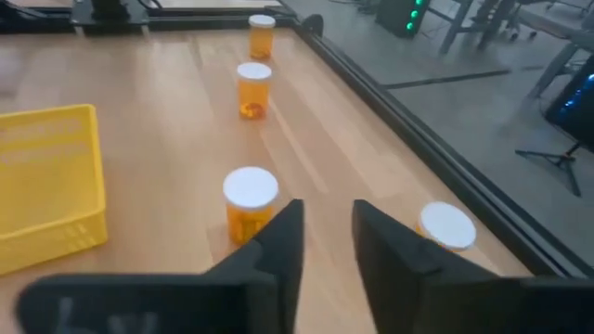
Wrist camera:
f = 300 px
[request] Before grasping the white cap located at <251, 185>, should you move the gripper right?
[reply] no
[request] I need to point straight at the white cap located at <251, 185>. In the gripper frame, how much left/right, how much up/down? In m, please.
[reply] 0.047m left; 0.044m down
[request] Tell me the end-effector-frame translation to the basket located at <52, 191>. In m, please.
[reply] 0.245m left; 0.069m down; 0.164m forward
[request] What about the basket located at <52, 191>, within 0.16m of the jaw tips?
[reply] no
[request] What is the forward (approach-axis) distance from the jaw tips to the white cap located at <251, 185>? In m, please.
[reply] 0.124m
